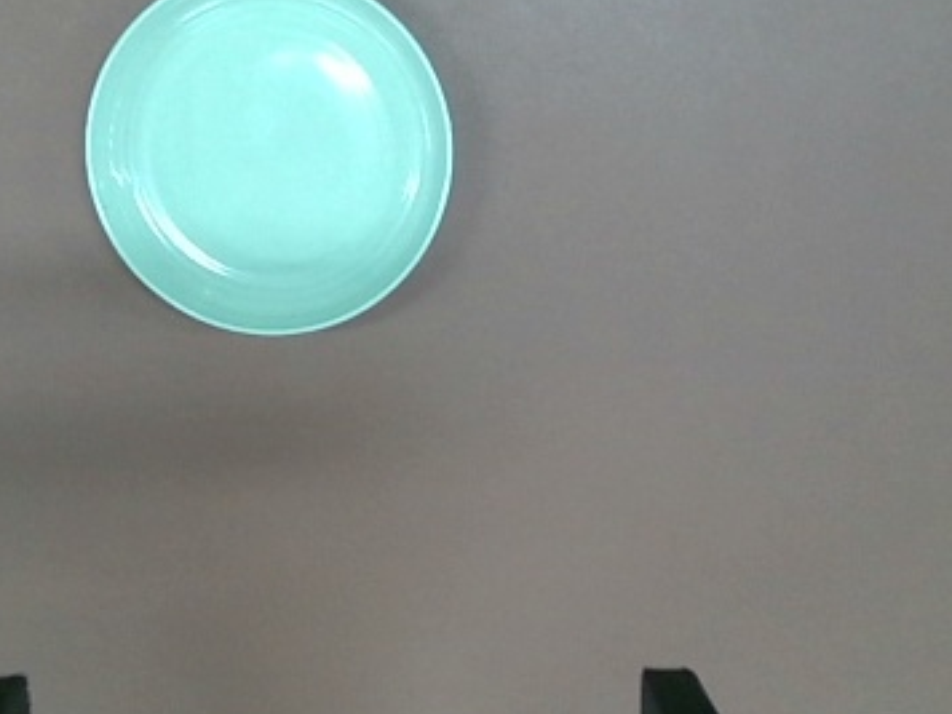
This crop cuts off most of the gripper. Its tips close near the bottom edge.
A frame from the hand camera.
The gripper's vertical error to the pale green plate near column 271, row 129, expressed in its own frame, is 11 cm up.
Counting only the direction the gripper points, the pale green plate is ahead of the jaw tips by 43 cm.
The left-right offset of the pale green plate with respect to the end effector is 6 cm to the left.
